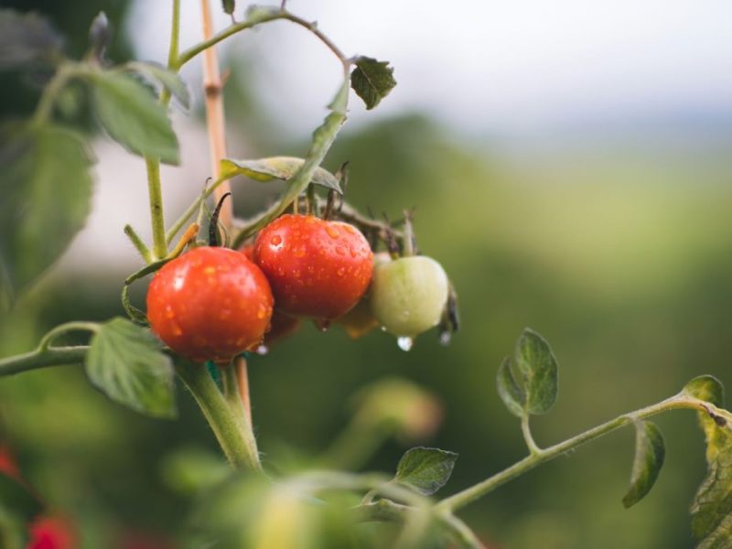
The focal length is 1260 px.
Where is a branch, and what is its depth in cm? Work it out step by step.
Pixel: (573, 445)
Opposite edges: (438, 505), (705, 401)
Span in the image = sqrt((705 - 438)^2 + (505 - 401)^2) = 287 px
Real span: about 8.8 cm
Depth = focal length * real span / span in the image = 1260 * 8.8 / 287 = 38.6 cm
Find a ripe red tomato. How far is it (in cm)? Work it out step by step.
Pixel: (209, 304)
Opposite edges: (147, 303), (272, 306)
Span in the image = sqrt((272 - 147)^2 + (306 - 303)^2) = 125 px
Real span: about 4.0 cm
Depth = focal length * real span / span in the image = 1260 * 4.0 / 125 = 40.3 cm
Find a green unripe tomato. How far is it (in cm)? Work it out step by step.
Pixel: (409, 295)
Opposite edges: (388, 330), (429, 257)
Span in the image = sqrt((429 - 388)^2 + (330 - 257)^2) = 84 px
Real span: about 3.1 cm
Depth = focal length * real span / span in the image = 1260 * 3.1 / 84 = 46.5 cm
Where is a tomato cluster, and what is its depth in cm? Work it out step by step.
Pixel: (290, 288)
Opposite edges: (147, 302), (446, 277)
Span in the image = sqrt((446 - 147)^2 + (302 - 277)^2) = 300 px
Real span: about 10.3 cm
Depth = focal length * real span / span in the image = 1260 * 10.3 / 300 = 43.3 cm
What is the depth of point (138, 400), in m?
0.355
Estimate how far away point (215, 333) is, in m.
0.399
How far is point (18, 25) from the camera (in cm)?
36.4
